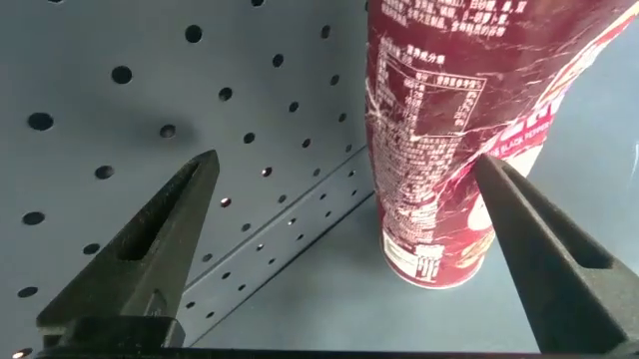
In this picture, how far from the camera is the spot at (187, 182)? Use centimetres.
=> 10.5 centimeters
Relative to the camera, is the spot at (169, 303) farther off than the spot at (589, 108)?
=> no
does the spot at (543, 339) sit further than 3 centimeters away from the lens
=> yes
In terms of depth, which comes first from the camera: the spot at (272, 90) or the spot at (41, 95)?
=> the spot at (41, 95)
From where this photo was taken, how far away is the spot at (303, 231)? Use centimetres.
=> 22.4 centimeters
